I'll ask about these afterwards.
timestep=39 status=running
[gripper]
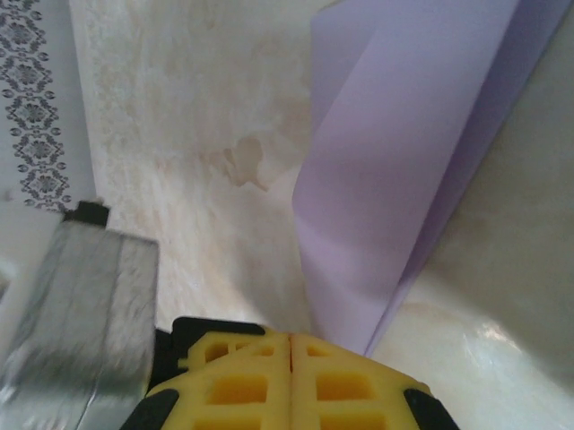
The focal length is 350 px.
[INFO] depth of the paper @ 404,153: 11 centimeters
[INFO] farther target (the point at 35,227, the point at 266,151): the point at 266,151
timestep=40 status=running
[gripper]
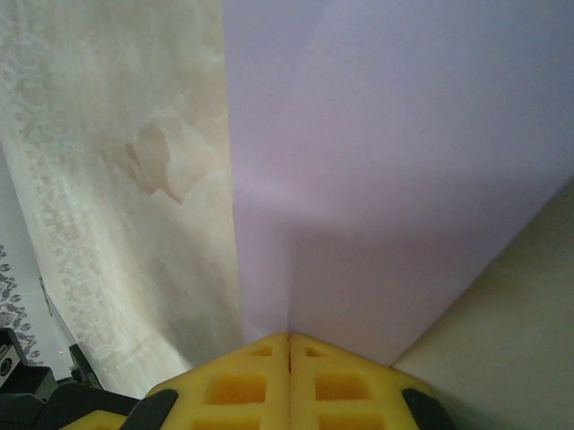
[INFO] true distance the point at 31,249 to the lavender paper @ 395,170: 71 centimeters
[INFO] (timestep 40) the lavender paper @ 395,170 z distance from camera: 6 centimeters
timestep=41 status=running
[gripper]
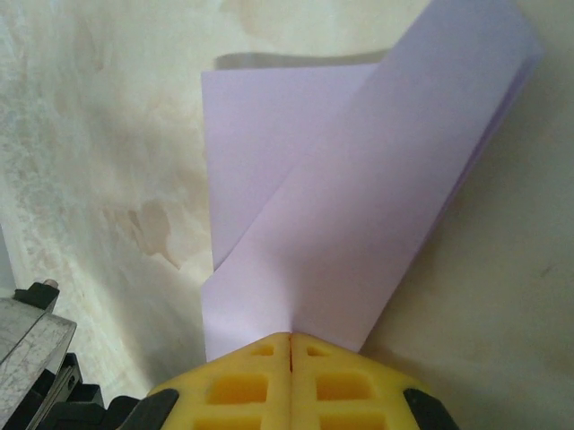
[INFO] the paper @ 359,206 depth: 7 centimeters
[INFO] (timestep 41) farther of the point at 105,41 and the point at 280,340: the point at 105,41
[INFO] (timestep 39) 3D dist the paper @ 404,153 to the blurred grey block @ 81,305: 9 centimeters
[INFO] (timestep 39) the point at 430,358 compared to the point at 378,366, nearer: the point at 378,366
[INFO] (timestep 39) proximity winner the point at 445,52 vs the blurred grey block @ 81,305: the blurred grey block @ 81,305
